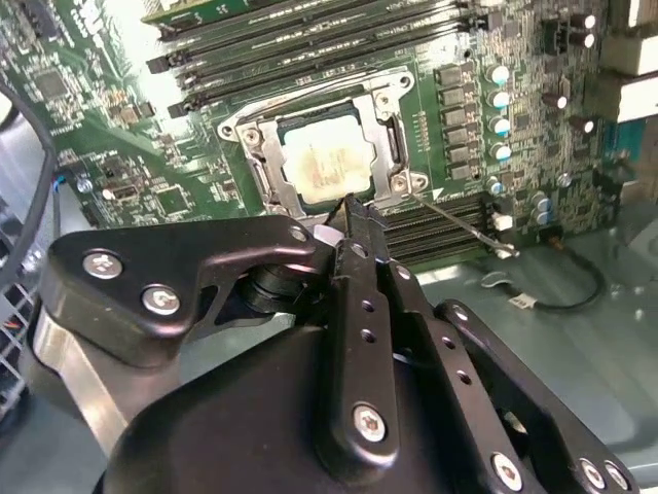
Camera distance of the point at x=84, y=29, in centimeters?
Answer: 18.6cm
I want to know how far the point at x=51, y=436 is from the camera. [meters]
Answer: 0.230m
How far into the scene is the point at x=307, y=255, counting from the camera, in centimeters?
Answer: 10.8cm
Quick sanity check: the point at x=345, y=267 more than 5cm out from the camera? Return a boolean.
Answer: true
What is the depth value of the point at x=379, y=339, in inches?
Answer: 3.3in
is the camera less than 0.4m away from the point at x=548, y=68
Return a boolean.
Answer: true
